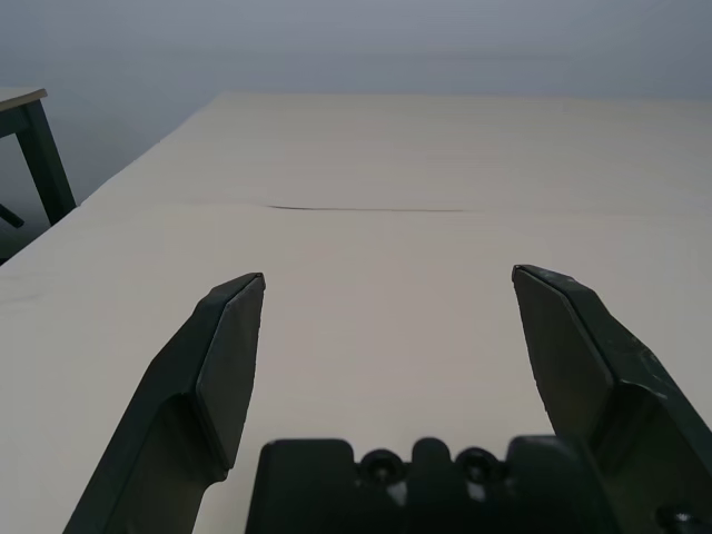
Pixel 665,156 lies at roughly 0.566 m from the camera.
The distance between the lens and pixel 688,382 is 0.234 m.
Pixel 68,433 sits 0.201 m from the camera.
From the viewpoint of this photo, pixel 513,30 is 0.741 m away.
